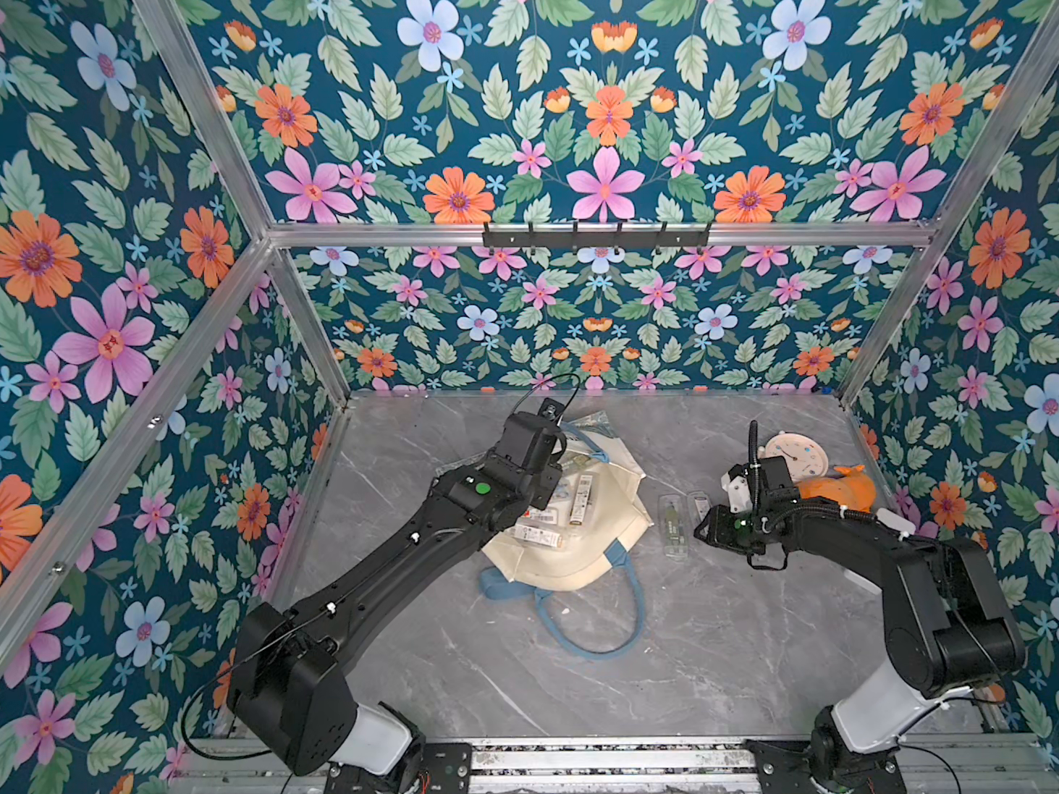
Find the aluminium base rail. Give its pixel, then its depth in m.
(501, 776), 0.772 m
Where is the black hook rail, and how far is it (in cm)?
(532, 240), 94.0 cm
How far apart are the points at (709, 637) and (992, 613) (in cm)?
46.3
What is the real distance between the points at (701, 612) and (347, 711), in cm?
61.7
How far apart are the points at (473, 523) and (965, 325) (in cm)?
91.1
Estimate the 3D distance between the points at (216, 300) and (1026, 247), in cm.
122.7
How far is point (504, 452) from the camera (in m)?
0.612
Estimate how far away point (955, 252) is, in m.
0.933
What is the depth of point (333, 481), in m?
1.102
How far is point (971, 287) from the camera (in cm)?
89.1
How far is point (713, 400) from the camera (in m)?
1.229
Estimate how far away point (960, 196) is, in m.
0.881
